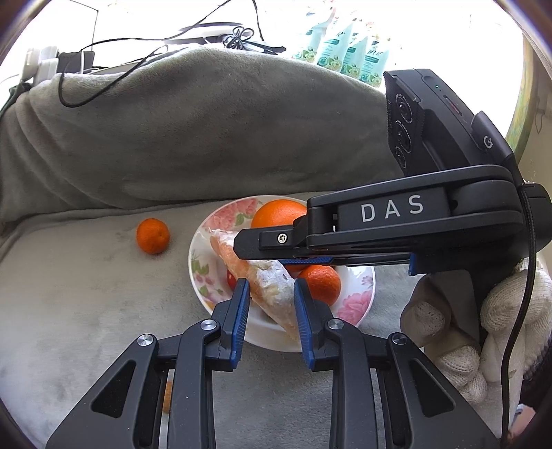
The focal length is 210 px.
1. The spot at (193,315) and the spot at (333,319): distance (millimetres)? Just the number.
131
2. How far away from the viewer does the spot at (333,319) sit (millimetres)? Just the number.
81
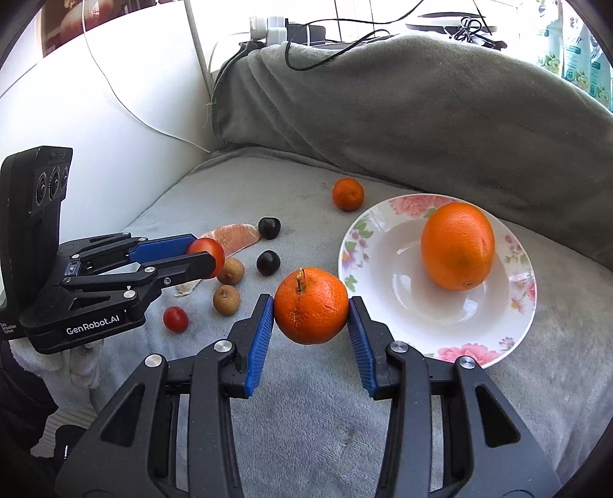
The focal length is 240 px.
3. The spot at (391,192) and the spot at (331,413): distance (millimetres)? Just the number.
253
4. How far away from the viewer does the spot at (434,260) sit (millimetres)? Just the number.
161
